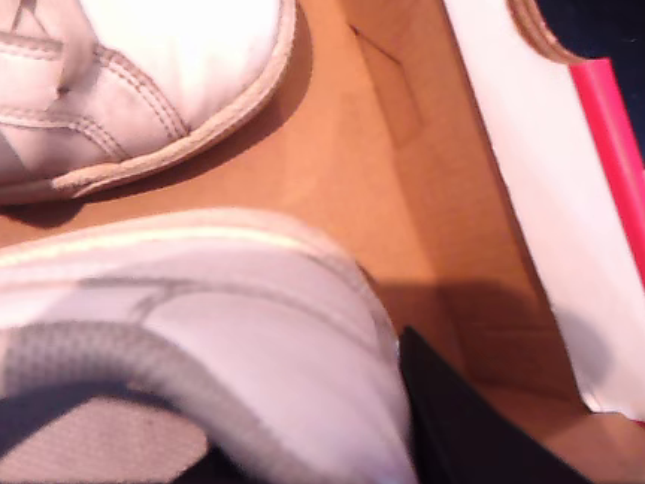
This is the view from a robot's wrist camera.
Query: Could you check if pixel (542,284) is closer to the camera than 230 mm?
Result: Yes.
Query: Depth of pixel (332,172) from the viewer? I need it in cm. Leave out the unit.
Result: 24.1
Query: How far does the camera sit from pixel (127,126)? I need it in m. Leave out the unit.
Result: 0.180
